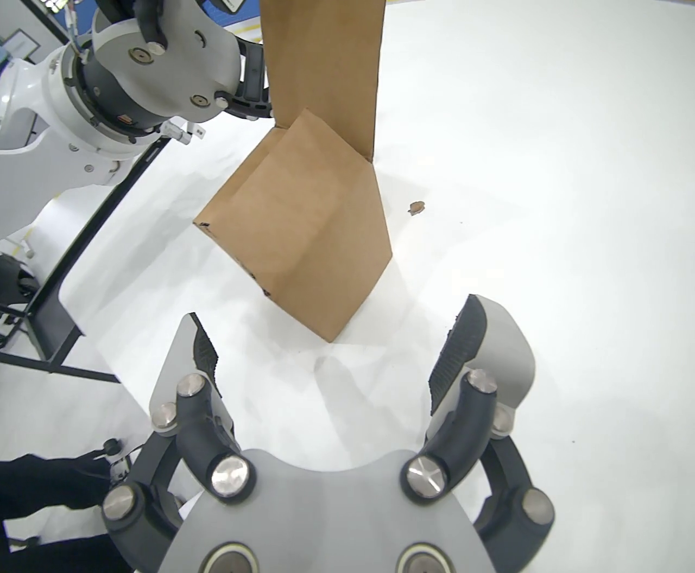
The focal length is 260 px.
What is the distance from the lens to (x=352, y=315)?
0.180 meters

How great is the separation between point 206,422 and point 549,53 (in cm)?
39.8

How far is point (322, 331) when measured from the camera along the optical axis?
0.163m

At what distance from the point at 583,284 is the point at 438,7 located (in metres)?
0.427

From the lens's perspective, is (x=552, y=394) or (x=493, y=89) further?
(x=493, y=89)

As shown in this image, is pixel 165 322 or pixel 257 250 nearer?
pixel 257 250

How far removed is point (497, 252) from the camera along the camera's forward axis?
0.564ft

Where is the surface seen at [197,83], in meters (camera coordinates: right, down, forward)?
(-0.084, -0.124, 0.151)

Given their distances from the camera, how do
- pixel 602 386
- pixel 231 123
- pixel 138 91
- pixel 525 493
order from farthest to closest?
pixel 231 123 > pixel 138 91 > pixel 602 386 > pixel 525 493

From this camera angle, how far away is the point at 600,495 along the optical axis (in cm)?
11.0

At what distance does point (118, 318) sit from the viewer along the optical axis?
10.45 inches

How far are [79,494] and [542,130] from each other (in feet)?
3.592

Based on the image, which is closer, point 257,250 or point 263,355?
point 257,250

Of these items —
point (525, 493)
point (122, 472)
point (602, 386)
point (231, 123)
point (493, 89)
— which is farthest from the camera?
point (122, 472)

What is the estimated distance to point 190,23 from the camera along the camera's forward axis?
12.7cm

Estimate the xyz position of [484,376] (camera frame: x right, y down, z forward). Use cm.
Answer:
(4.1, 2.5, 7.4)

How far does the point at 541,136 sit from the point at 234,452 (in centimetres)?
28.0

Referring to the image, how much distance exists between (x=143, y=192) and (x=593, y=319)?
492mm

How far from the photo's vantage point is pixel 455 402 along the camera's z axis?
0.231ft

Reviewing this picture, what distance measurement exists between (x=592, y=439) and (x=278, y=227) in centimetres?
17.9

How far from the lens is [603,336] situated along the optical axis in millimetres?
134

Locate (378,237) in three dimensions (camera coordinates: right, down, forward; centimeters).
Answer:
(2.5, -3.1, 16.3)

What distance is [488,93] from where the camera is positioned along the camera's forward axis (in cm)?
23.4
